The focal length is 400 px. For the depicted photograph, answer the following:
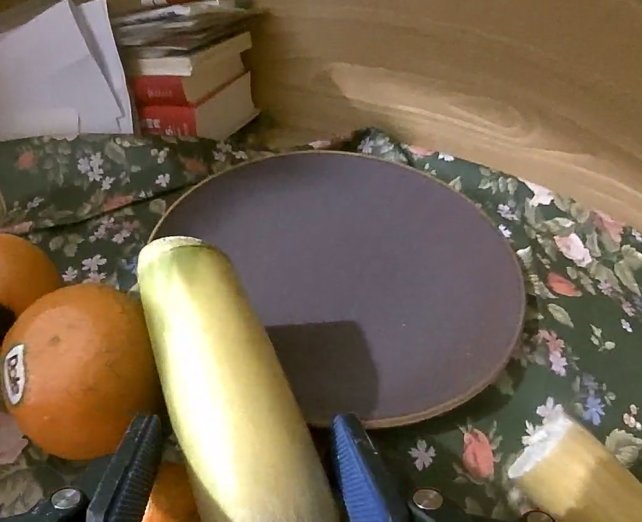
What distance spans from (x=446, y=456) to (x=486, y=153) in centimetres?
27.2

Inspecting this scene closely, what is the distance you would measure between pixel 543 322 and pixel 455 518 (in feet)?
0.526

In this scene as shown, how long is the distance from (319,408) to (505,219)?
8.40 inches

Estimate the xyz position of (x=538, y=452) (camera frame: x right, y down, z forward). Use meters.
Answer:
(0.083, 0.064, 0.118)

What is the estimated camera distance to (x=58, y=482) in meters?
0.109

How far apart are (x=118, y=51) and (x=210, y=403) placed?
30.8 centimetres

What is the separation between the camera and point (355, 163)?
0.878 feet

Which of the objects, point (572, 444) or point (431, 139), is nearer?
point (572, 444)

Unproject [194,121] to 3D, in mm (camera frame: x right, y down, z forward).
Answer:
(-97, -117, 300)

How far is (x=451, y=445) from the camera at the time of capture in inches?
5.53

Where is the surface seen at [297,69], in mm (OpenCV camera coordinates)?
(-14, -181, 347)

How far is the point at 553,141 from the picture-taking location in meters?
0.290

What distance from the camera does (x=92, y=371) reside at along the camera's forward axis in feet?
0.340

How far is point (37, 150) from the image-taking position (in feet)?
0.873

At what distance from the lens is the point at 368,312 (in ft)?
0.610

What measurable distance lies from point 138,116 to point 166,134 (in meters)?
0.050

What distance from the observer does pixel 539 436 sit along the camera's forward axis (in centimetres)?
12.7

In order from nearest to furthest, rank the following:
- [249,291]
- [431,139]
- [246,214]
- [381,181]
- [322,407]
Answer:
[322,407], [249,291], [246,214], [381,181], [431,139]

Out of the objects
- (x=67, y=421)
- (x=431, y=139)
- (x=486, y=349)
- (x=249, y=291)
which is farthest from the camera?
(x=431, y=139)

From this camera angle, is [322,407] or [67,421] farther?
[322,407]

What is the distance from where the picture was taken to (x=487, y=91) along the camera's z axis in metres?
0.293

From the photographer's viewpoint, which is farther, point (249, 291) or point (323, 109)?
point (323, 109)

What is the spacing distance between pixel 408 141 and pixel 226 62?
0.175 metres
